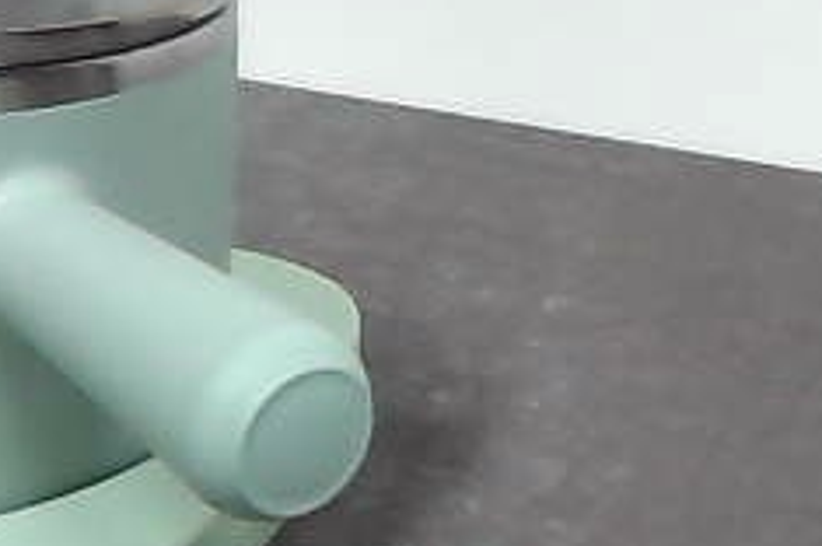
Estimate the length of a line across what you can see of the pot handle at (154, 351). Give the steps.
Physical span ≈ 2.9 cm
Edges: (110, 417), (213, 266)
Span in pixels = √((213 − 110)² + (417 − 266)²) = 183 px
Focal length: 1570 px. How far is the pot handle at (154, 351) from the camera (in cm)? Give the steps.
Depth = focal length × physical span / span in pixels = 1570 × 2.9 / 183 = 24.9 cm
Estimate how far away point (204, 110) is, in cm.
31.3
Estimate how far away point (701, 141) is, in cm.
73.7
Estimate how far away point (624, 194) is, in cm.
67.4
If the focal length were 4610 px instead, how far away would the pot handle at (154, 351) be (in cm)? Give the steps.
Depth = focal length × physical span / span in pixels = 4610 × 2.9 / 183 = 73.1 cm
